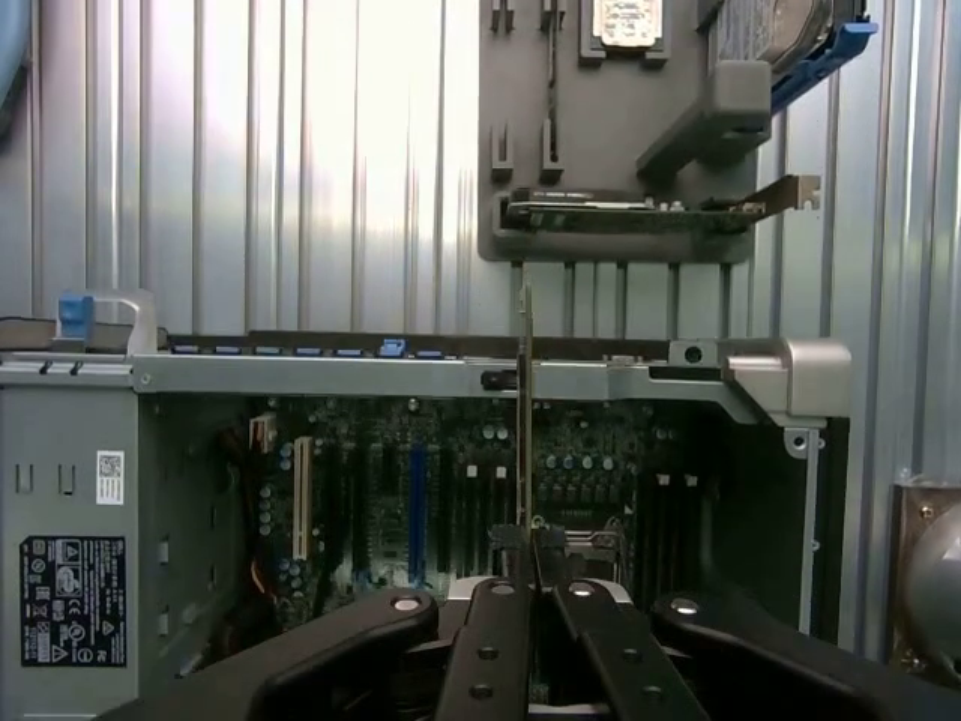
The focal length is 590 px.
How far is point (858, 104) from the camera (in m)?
0.449
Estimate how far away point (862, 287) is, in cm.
45.3
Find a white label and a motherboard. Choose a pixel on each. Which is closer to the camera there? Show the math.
White label: pixel (108, 458), depth ≈ 27.8 cm
Motherboard: pixel (385, 491), depth ≈ 42.8 cm
Depths: 27.8 < 42.8
Closer to the camera: white label
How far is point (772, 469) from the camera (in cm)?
32.4
